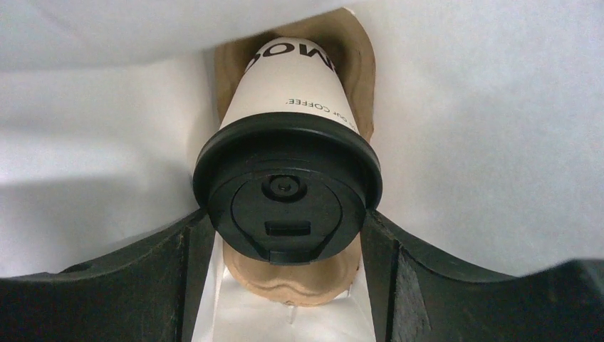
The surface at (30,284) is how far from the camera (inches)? The surface at (30,284) has a depth from the camera of 1.8 inches.
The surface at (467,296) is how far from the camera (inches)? The surface at (467,296) has a depth from the camera of 2.1 inches.
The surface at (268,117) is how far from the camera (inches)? The surface at (268,117) has a depth from the camera of 4.5 inches.
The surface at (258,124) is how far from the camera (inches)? The surface at (258,124) has a depth from the camera of 4.4 inches.
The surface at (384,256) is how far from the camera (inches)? The surface at (384,256) has a depth from the camera of 4.1 inches.
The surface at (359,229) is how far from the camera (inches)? The surface at (359,229) has a depth from the camera of 5.6 inches.
